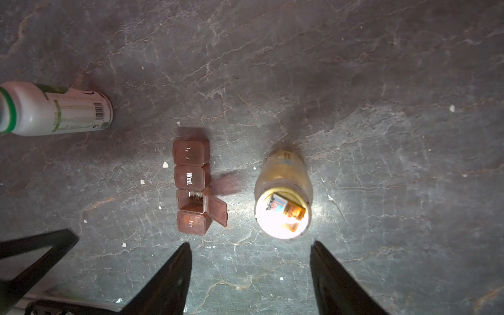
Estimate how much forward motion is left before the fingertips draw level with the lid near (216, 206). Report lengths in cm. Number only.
9.6
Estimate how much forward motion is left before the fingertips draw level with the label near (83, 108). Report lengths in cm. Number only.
14.8
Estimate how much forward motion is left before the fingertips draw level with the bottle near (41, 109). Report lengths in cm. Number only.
11.3
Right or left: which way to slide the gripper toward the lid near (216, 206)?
left
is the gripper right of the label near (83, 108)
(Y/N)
Y
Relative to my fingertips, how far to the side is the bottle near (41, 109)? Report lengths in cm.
left 20.2
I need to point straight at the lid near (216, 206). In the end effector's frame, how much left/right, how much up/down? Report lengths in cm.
left 3.6, then down 5.6
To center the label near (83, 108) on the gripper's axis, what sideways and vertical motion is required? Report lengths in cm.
left 19.2, then up 3.8
